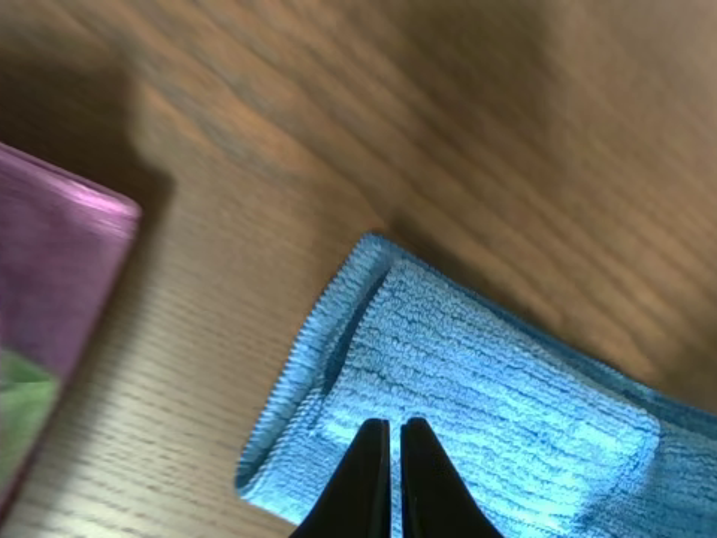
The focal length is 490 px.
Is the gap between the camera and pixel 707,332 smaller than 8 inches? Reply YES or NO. NO
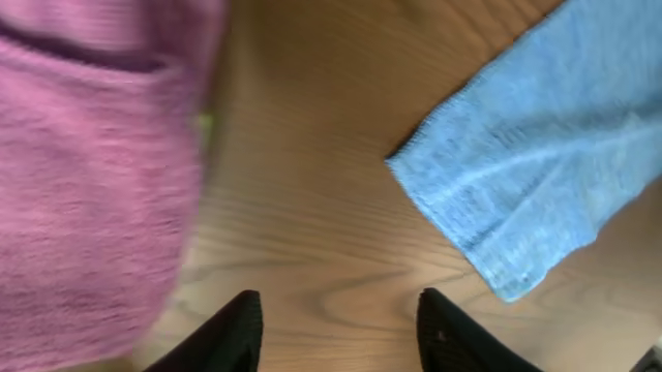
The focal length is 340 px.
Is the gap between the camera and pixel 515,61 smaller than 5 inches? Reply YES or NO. NO
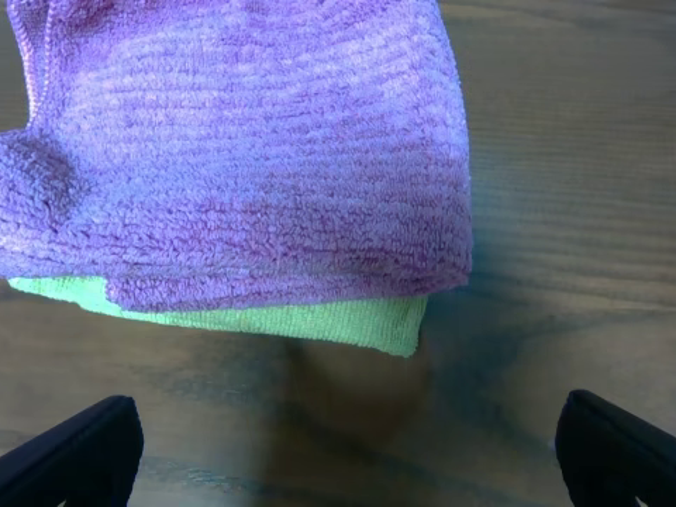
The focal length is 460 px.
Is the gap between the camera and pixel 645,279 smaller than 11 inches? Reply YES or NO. YES
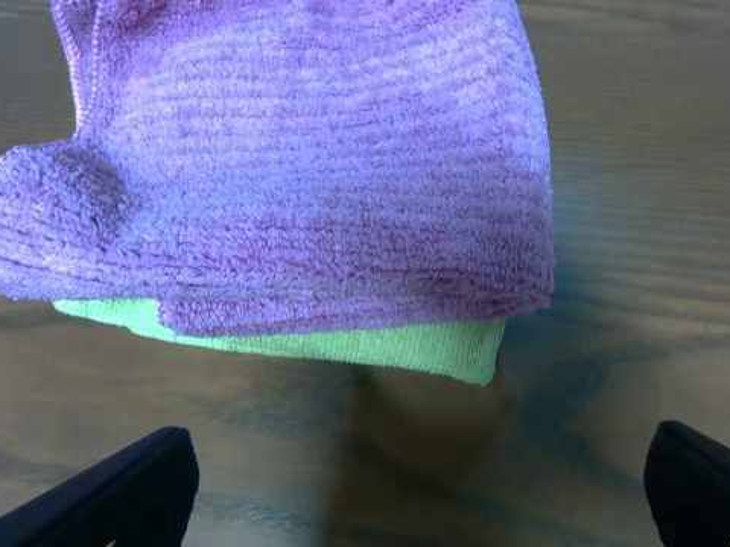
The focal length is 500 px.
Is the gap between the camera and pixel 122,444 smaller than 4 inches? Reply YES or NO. NO
